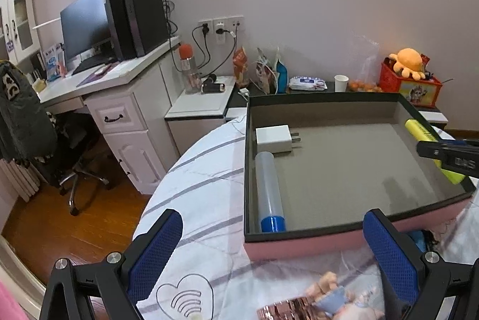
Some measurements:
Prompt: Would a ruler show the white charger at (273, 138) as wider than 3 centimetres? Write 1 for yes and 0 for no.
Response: 1

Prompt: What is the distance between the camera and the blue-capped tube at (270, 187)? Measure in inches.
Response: That's 9.8 inches.

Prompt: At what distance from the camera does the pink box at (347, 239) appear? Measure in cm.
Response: Its depth is about 18.9 centimetres.

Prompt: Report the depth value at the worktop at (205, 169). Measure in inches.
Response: 12.0 inches.

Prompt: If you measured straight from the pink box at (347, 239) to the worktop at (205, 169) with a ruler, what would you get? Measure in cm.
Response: Just about 21.1 centimetres.

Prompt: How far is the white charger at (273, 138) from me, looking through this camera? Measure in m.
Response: It's about 0.311 metres away.

